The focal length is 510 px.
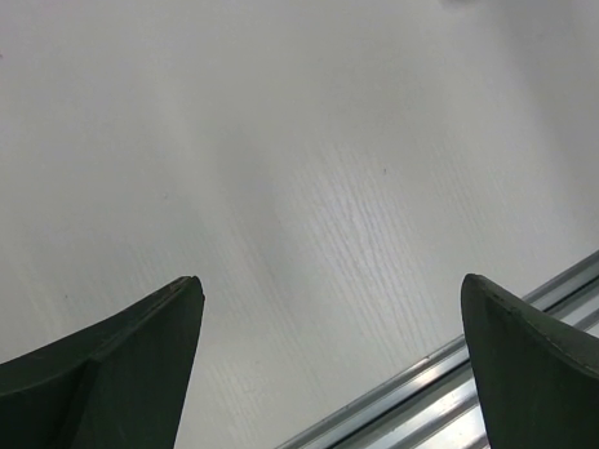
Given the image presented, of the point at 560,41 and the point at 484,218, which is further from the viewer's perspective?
the point at 560,41

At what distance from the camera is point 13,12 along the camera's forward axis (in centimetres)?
28.8

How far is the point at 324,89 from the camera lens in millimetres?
332

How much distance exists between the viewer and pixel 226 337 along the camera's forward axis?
304 millimetres

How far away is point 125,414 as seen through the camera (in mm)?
98

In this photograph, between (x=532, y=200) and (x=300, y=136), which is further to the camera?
(x=532, y=200)

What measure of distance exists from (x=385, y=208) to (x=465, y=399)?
0.14 m

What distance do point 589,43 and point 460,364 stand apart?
280mm

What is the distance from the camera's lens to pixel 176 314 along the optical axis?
0.13m

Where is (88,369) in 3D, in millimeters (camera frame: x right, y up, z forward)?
(-35, -24, 85)

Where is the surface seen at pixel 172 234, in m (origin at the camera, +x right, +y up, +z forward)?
(-0.074, -0.006, 0.301)

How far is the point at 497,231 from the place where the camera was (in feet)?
1.18

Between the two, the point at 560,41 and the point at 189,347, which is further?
the point at 560,41

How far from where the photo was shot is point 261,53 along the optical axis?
0.32 metres

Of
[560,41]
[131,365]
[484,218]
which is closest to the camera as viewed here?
[131,365]

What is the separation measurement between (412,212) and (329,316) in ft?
0.30

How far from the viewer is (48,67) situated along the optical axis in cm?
29.1

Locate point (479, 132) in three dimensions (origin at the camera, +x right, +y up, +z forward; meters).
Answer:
(0.132, 0.067, 0.361)

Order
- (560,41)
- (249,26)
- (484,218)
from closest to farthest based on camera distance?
(249,26), (484,218), (560,41)

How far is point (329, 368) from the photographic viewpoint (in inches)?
12.56

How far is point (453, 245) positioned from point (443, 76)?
0.399ft

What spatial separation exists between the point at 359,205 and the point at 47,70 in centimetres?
20.1

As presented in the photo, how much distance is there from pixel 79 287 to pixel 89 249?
2.1 cm
